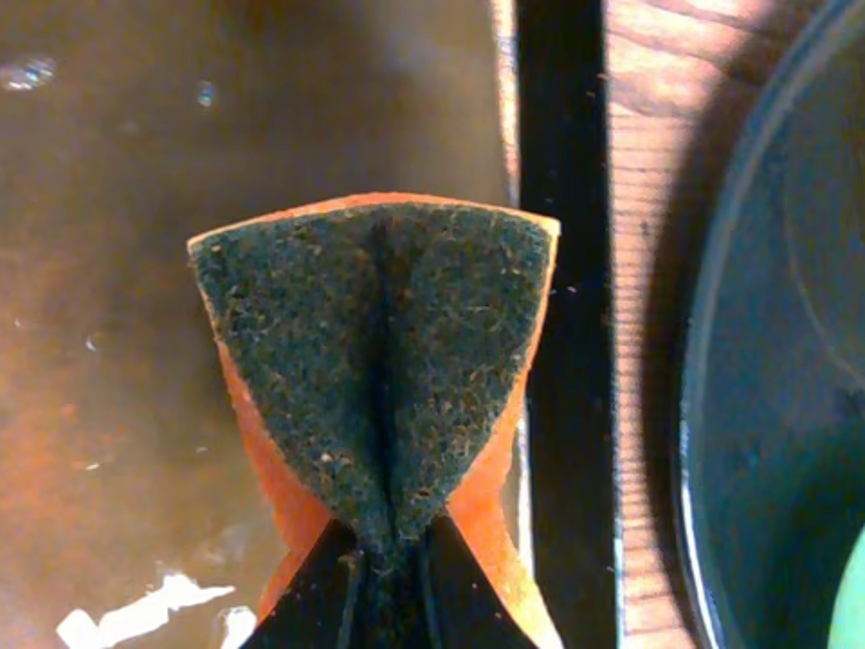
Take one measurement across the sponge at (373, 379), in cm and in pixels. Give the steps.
Actual span ≈ 6.2 cm
Edge pixels: (373, 195), (373, 610)
Apparent span = 610 − 195 = 415 px
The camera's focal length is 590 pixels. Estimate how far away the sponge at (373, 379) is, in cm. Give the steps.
Distance from the camera = focal length × actual span / apparent span = 590 × 6.2 / 415 = 8.8 cm
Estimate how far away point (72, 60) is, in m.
0.142
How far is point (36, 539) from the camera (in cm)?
14.3
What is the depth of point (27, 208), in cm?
14.1
